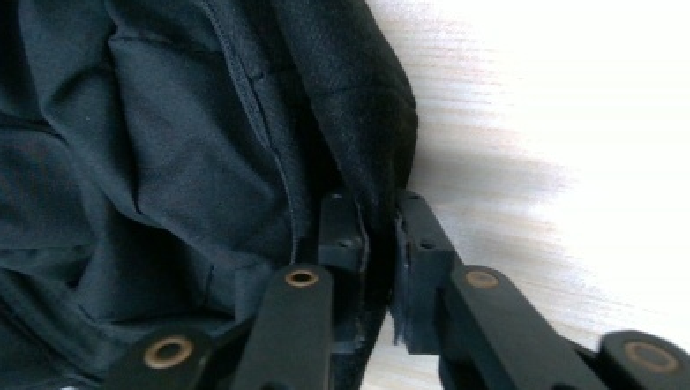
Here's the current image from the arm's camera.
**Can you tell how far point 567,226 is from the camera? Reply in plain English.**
About 4.9in from the camera.

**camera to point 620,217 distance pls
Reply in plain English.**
Depth: 4.6in.

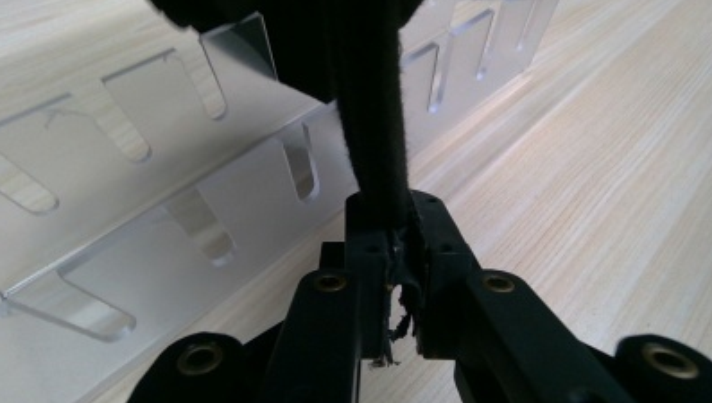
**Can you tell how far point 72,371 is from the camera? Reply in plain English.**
About 4.7in from the camera.

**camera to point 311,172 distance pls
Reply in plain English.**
Depth: 5.8in.

